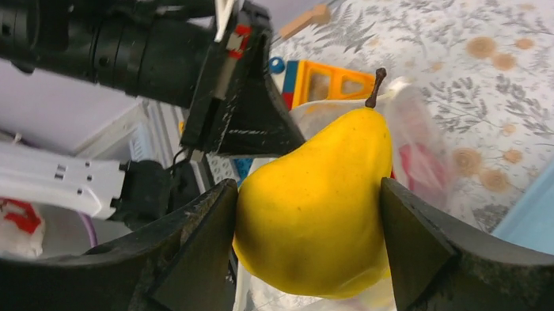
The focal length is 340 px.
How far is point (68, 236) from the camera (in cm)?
64.3
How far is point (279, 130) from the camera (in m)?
0.260
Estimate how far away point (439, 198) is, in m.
0.411
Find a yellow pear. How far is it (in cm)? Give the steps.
Pixel: (308, 244)
Edges: (245, 180), (380, 184)
Apparent size = √((380 − 245)² + (184 − 180)²) = 135 px
Real size ≈ 5.5 cm
Distance from the camera = focal length × real size / apparent size = 340 × 5.5 / 135 = 13.9 cm
